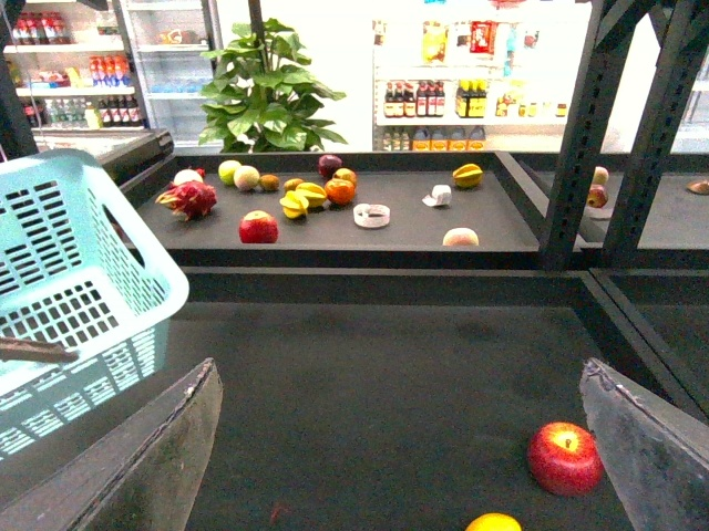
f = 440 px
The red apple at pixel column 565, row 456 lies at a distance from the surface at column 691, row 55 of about 62.7 cm.
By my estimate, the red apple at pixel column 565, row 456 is 49.4 cm from the camera.
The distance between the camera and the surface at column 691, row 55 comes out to 66.5 cm.
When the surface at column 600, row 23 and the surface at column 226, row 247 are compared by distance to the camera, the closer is the surface at column 600, row 23.
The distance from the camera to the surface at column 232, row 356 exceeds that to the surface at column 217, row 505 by 22.0 cm.
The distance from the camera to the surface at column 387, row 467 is 55.6 cm.
